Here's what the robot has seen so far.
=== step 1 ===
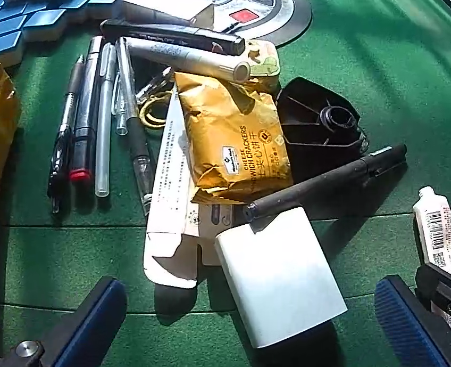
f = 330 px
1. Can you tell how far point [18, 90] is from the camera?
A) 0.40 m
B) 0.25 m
B) 0.25 m
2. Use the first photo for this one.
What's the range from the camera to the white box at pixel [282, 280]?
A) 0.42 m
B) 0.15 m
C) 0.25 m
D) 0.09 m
B) 0.15 m
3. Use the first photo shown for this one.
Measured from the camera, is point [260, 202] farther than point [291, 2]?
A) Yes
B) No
B) No
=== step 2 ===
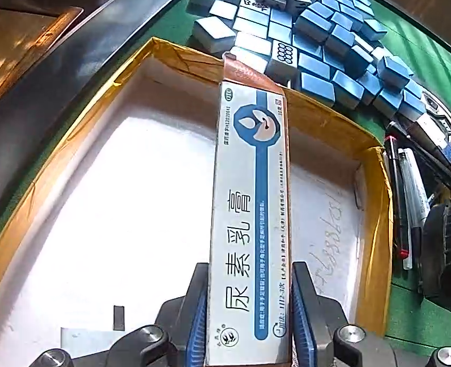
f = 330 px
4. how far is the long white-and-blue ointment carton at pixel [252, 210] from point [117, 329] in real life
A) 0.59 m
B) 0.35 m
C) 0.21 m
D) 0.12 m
D) 0.12 m
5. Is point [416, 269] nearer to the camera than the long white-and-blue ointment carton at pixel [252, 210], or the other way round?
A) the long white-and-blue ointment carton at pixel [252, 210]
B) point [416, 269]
A) the long white-and-blue ointment carton at pixel [252, 210]
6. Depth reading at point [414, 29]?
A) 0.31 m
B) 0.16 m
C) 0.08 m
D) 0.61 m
D) 0.61 m
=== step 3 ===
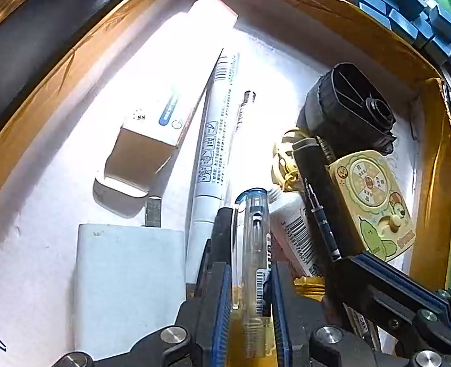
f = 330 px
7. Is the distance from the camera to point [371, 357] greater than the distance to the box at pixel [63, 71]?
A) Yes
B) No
B) No
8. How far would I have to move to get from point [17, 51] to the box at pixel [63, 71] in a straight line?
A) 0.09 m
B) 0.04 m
A) 0.09 m
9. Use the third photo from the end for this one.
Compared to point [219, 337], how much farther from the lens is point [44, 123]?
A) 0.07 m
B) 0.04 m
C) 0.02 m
A) 0.07 m
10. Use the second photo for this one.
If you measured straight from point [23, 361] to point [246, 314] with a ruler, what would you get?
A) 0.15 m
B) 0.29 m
A) 0.15 m
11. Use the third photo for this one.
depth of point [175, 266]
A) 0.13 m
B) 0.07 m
A) 0.13 m
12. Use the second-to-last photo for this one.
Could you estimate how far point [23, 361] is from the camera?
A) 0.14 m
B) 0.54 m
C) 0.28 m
A) 0.14 m
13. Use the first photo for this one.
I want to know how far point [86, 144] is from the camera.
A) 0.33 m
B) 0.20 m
B) 0.20 m
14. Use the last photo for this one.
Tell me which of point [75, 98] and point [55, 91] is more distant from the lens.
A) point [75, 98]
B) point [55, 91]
A) point [75, 98]
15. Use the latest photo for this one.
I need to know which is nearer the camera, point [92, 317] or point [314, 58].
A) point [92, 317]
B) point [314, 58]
A) point [92, 317]
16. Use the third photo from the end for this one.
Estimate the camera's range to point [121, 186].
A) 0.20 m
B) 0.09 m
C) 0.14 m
A) 0.20 m
